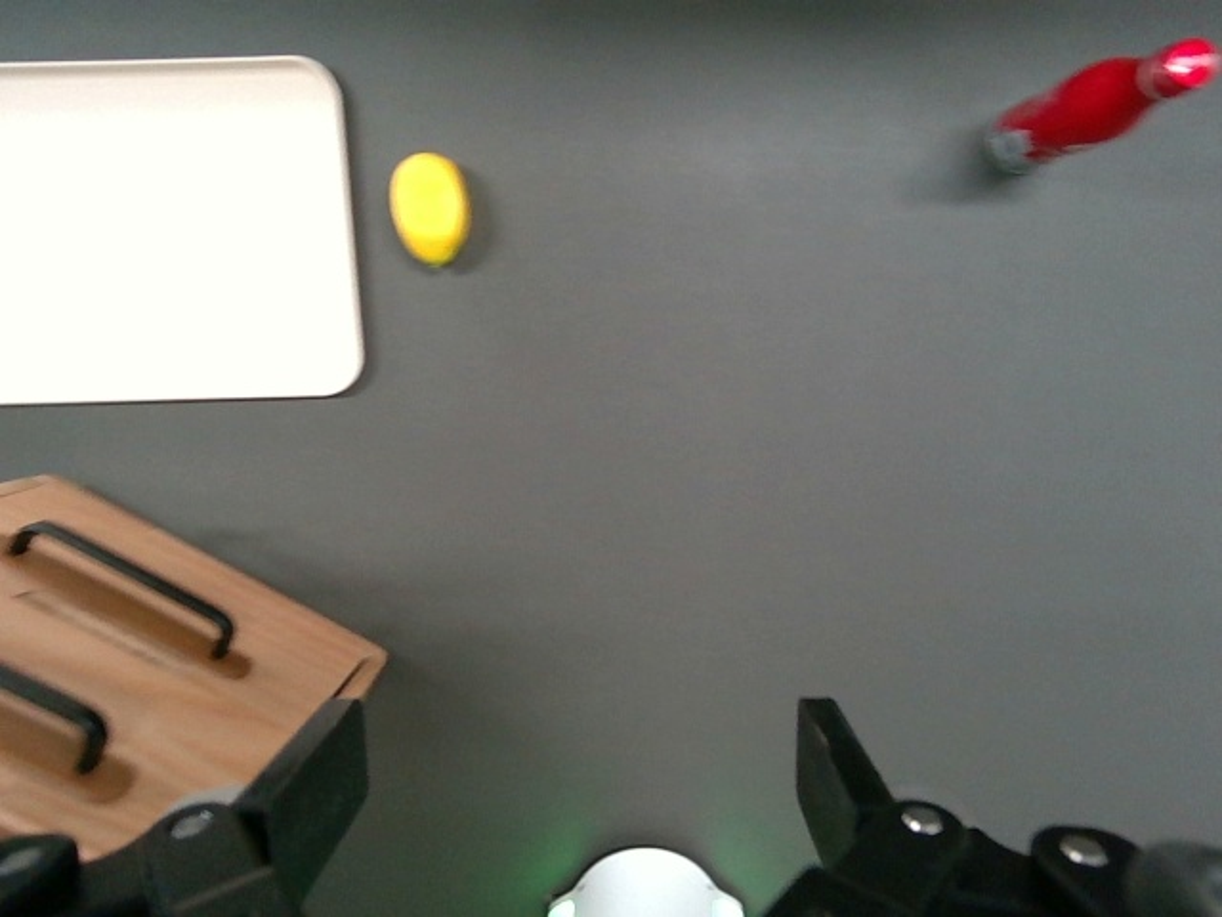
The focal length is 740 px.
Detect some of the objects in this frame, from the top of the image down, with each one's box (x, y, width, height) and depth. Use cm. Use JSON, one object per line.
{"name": "red bottle", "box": [985, 38, 235, 136], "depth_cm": 47.4}
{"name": "white tray", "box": [0, 57, 363, 346], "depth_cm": 60.7}
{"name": "yellow lemon", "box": [390, 153, 80, 114], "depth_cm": 56.7}
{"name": "wooden drawer box", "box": [0, 478, 386, 380], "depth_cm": 49.2}

